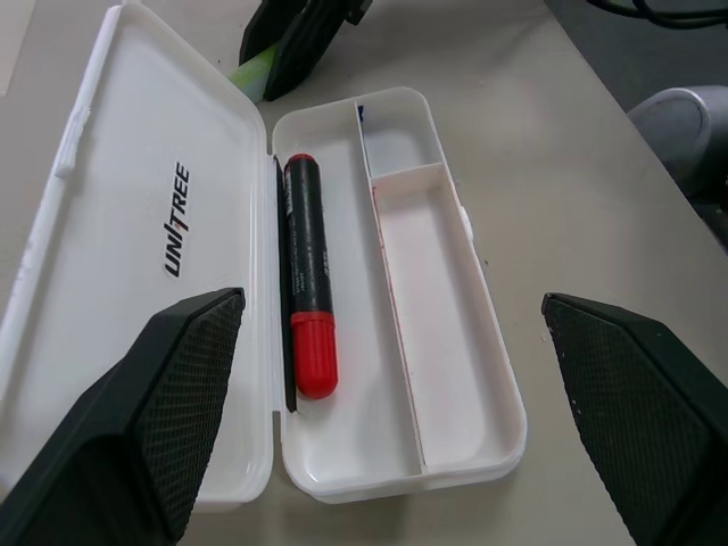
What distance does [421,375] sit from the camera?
0.549 ft

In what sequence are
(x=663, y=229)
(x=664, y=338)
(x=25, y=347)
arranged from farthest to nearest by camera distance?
(x=663, y=229) → (x=25, y=347) → (x=664, y=338)

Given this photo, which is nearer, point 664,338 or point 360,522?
point 664,338

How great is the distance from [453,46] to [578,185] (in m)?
0.126

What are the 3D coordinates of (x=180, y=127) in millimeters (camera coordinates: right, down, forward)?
(-79, -63, 192)

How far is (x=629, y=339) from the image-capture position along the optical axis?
72 mm

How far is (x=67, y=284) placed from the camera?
122 millimetres

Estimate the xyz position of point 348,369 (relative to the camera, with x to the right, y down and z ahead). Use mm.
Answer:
(-6, 37, 175)

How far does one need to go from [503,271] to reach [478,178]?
0.052 metres

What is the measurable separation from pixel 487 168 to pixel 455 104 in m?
0.050

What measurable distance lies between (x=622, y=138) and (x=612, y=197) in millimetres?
38

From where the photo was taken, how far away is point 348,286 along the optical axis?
195 mm

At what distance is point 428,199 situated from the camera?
0.210 m

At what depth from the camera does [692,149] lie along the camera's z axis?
360mm

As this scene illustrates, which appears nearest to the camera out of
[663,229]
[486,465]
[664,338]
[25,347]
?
[664,338]

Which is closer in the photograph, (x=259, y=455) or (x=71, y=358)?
(x=71, y=358)

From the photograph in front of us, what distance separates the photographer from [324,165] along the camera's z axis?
0.235 m

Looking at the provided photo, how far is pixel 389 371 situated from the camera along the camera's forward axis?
0.561 ft

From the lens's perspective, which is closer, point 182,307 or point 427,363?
point 182,307

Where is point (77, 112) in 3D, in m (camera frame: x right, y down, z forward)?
(-0.094, -0.053, 0.146)

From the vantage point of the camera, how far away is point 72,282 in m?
0.123

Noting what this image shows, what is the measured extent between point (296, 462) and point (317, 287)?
6.8 centimetres

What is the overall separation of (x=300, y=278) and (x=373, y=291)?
3.1 cm
